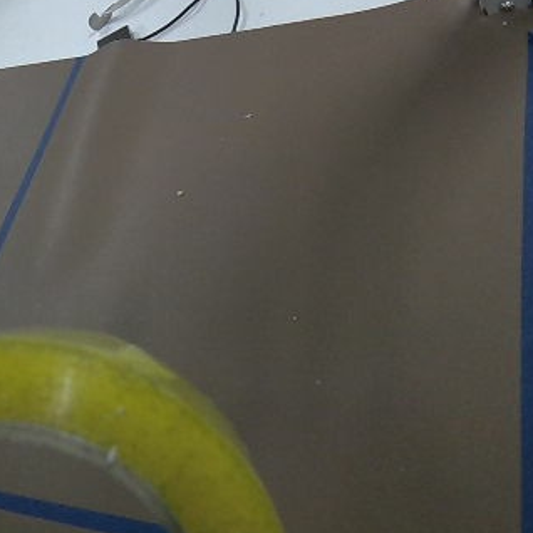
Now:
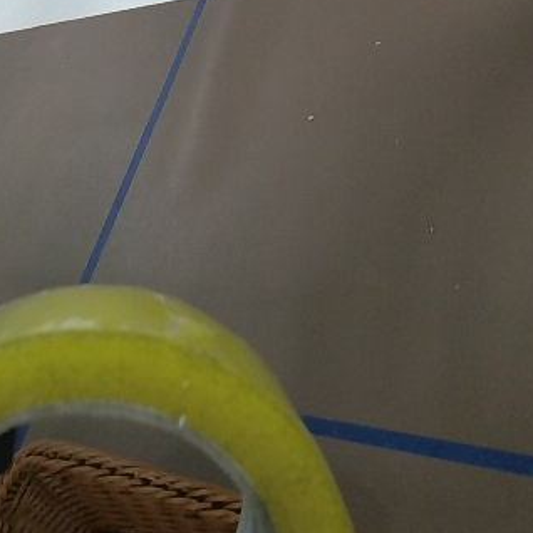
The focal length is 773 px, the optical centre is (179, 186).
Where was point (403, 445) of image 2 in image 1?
out of view
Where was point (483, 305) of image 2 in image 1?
[342, 400]
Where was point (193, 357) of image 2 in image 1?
moved
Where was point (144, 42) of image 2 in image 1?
[19, 104]
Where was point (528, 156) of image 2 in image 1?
[389, 240]
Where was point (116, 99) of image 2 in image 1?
out of view
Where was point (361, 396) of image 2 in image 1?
hidden
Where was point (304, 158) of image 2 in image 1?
[172, 235]
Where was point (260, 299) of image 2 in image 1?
hidden
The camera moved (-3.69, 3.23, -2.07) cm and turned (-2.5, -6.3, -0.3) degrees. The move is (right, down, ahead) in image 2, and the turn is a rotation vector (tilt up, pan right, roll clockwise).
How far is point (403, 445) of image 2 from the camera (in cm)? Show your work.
Match in image 1: out of view, so can't triangulate
Depth by eye ≈ 41.6 cm
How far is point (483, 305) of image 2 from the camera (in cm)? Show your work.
Match in image 1: (342, 400)
Lens distortion: small
Corrected for the turn = (342, 400) rotated by (2.5, 6.3, 0.3) degrees = (430, 371)
Parallax in y = 371 - 305 = 66 px
Pixels from centre = 371 - 186 = 185 px
Depth = (focal length · move down - pixels from centre · move ahead) / parallax = (773 · 3.23 - 185 · (-2.07)) / 66 = (2496.79 - (-382.95)) / 66 = 2879.74 / 66 = 43.6 cm
